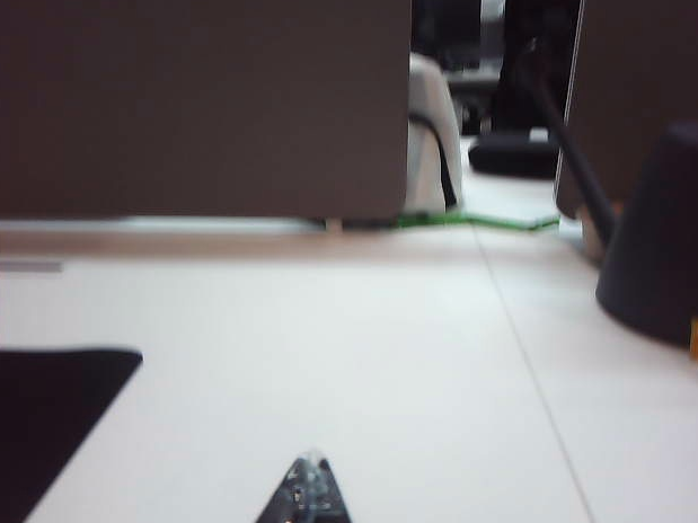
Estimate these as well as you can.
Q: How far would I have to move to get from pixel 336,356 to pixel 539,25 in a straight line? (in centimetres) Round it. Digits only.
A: 260
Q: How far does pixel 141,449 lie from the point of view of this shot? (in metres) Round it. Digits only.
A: 0.36
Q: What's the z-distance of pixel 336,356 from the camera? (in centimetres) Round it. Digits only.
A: 45
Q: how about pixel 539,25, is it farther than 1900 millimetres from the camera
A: yes
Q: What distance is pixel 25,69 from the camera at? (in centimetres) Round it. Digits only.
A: 66
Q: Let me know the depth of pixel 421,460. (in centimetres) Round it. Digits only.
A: 34
